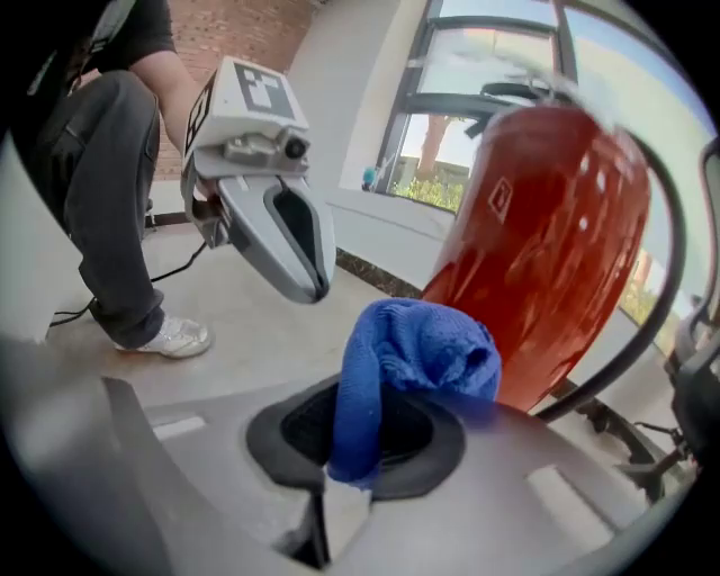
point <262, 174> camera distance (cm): 11
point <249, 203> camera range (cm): 9
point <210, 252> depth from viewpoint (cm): 68
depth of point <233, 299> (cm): 46
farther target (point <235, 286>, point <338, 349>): point <235, 286>
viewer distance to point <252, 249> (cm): 10
